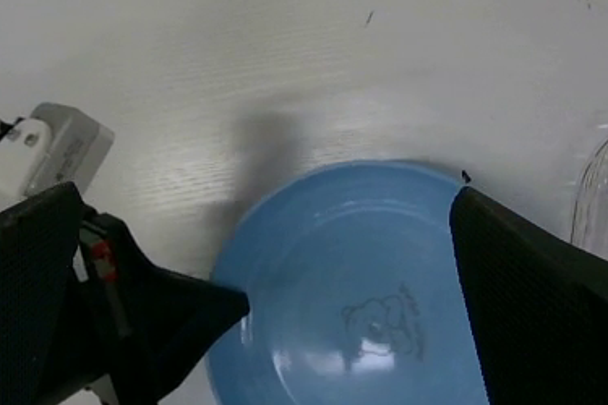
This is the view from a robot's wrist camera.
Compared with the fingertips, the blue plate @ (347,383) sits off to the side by 4.0 centimetres right.
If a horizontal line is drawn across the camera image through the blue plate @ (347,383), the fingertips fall above it.
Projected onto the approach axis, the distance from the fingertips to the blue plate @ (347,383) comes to 4.0 centimetres.
